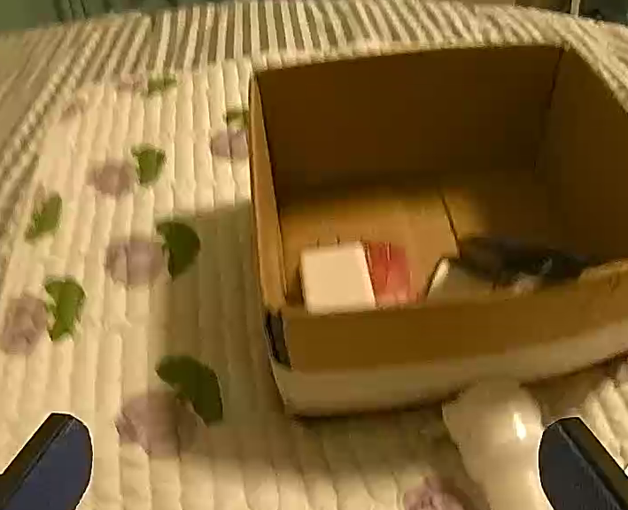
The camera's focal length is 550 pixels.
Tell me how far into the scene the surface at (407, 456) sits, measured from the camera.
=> 266 millimetres
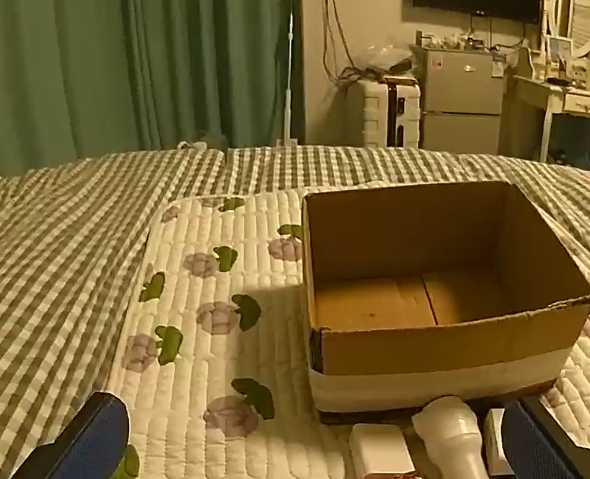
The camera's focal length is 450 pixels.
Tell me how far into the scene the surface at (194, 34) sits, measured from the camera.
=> 2237 millimetres
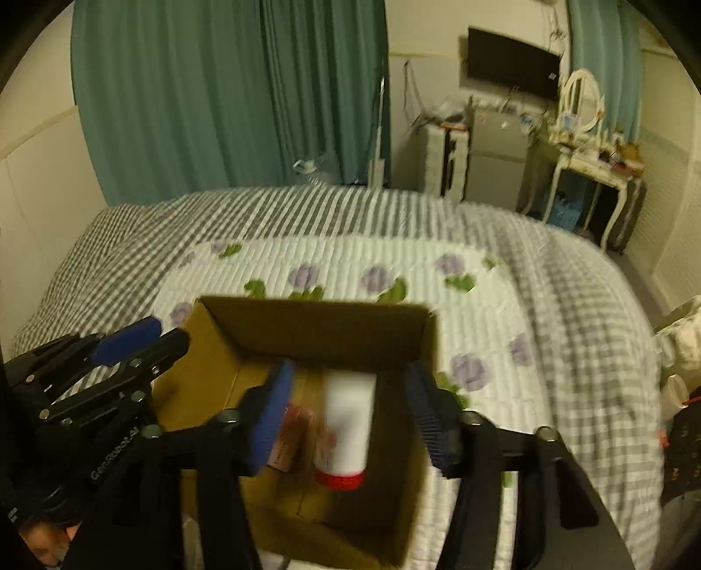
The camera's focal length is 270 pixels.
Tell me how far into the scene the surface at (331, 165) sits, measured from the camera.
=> 1977 millimetres
